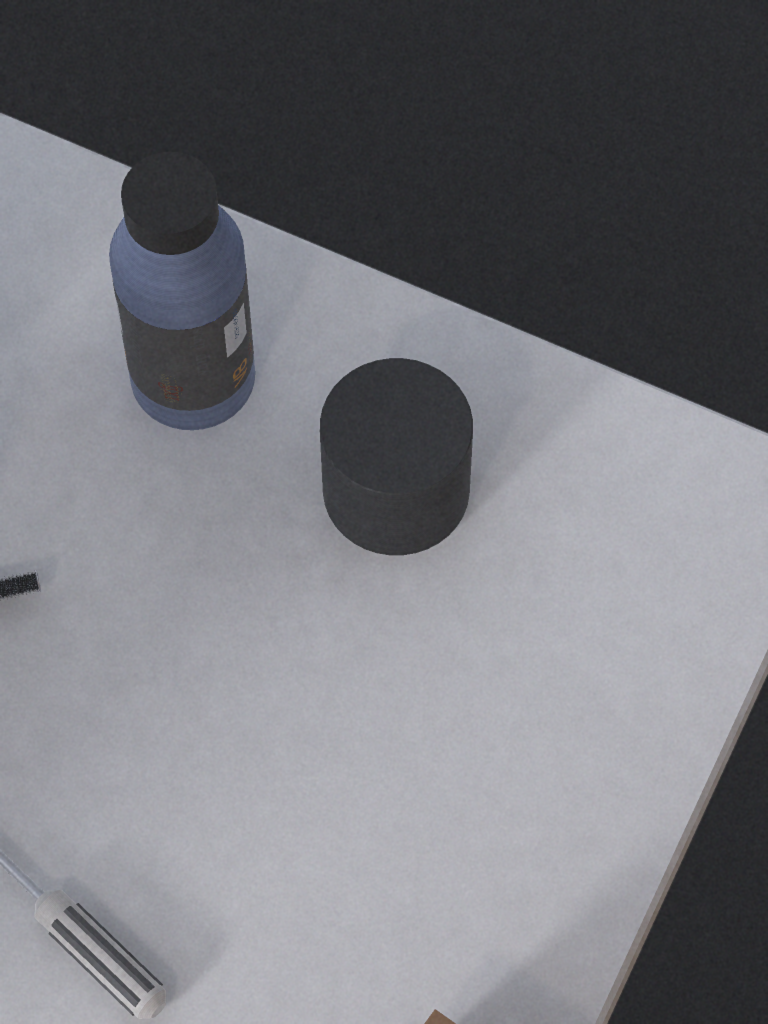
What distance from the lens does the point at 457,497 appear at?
0.97 m

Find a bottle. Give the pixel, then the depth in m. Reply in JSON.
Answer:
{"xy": [182, 295], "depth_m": 0.931}

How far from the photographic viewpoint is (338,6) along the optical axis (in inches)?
82.33

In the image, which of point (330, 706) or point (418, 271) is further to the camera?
point (418, 271)

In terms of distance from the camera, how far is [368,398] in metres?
0.96

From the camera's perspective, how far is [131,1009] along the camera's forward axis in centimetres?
91.5

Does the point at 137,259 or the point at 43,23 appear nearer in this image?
the point at 137,259

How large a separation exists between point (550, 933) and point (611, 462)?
0.17 meters

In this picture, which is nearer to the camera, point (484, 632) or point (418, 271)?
point (484, 632)

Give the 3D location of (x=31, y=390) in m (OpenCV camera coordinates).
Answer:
(-0.123, -0.042, 1.018)

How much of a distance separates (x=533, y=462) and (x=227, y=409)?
107 millimetres

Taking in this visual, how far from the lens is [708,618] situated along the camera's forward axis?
98.0cm

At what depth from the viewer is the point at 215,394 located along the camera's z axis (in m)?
0.99

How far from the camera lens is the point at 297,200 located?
6.633ft

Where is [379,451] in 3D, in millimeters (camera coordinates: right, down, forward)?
(-1, -20, 953)

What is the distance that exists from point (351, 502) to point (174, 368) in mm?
74

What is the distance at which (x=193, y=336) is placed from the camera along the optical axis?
951 mm

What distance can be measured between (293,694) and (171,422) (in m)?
0.11

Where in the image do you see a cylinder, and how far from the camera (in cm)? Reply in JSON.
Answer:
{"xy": [396, 456], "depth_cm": 95.2}
